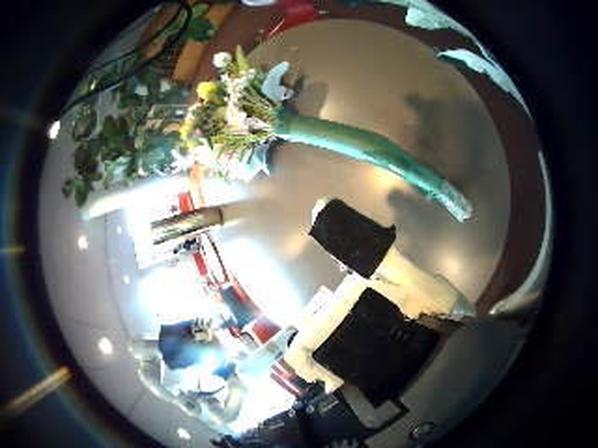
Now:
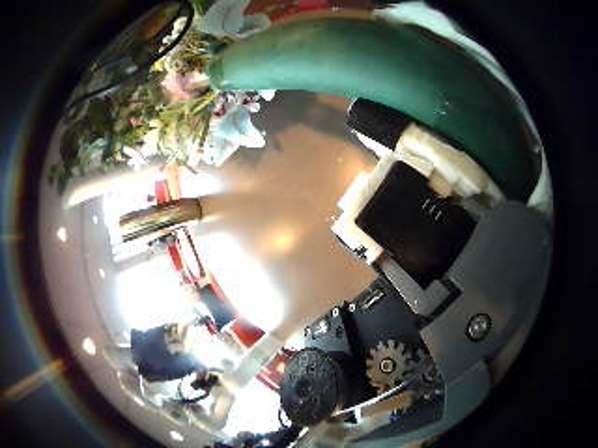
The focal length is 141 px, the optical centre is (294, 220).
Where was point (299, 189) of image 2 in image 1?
[302, 194]
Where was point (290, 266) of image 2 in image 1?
[300, 260]
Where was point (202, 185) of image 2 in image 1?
[223, 194]
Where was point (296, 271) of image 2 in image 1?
[304, 265]
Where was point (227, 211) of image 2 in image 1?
[247, 216]
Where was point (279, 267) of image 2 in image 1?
[291, 262]
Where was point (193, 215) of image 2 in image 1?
[214, 221]
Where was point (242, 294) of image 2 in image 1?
[261, 290]
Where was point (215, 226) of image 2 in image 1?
[237, 230]
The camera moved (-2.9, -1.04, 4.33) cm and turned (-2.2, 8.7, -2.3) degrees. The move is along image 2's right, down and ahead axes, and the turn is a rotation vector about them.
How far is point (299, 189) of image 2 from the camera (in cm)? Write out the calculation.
Match in image 1: (302, 194)
Lens distortion: small
With the camera's turn undone = (302, 194) rotated by (2.2, -8.7, 2.3) degrees = (282, 188)
Shift in x = 282 − 299 = -17 px
Pixels from centre = 282 − 294 = -12 px
Depth = (focal length × move right − pixels from centre × move ahead) / shift = (141 × (-2.9) − (-12) × 4.33) / (-17) = (-408.9 − (-51.96)) / (-17) = -356.94 / (-17) = 21.0 cm
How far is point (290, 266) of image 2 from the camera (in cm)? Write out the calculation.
Match in image 1: (300, 260)
Lens distortion: small
With the camera's turn undone = (300, 260) rotated by (2.2, -8.7, 2.3) degrees = (277, 254)
Shift in x = 277 − 290 = -13 px
Pixels from centre = 277 − 294 = -17 px
Depth = (focal length × move right − pixels from centre × move ahead) / shift = (141 × (-2.9) − (-17) × 4.33) / (-13) = (-408.9 − (-73.61)) / (-13) = -335.29 / (-13) = 25.8 cm
